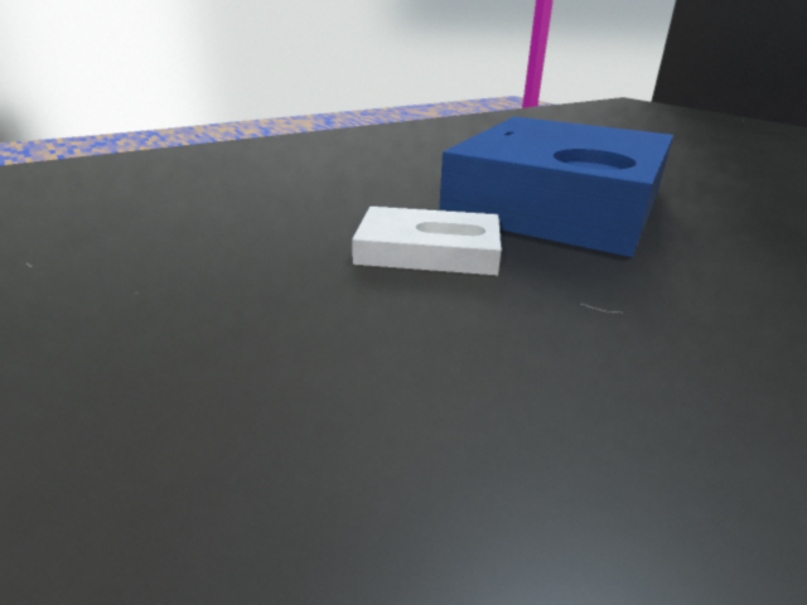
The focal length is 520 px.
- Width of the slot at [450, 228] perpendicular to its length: 0.6 in
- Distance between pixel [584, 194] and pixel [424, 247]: 3.4 in
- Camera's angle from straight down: 60 deg
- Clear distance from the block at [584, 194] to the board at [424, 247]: 0.5 in
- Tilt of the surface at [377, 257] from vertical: 0 deg
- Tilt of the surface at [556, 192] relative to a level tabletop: 90 deg
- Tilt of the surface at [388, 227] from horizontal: 0 deg
